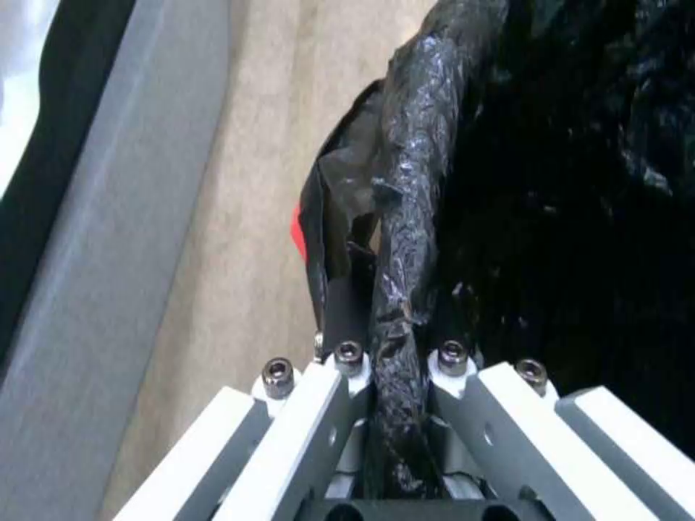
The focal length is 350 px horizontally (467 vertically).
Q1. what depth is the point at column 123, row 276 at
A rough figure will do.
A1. 43 centimetres.

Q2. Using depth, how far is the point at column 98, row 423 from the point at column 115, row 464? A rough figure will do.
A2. 7 centimetres.

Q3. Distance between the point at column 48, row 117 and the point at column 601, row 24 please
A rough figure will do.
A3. 42 centimetres.

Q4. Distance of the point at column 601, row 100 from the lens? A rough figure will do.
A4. 18 centimetres.

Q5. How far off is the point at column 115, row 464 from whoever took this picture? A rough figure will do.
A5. 45 centimetres.

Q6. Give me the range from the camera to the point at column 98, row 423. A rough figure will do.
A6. 41 centimetres.

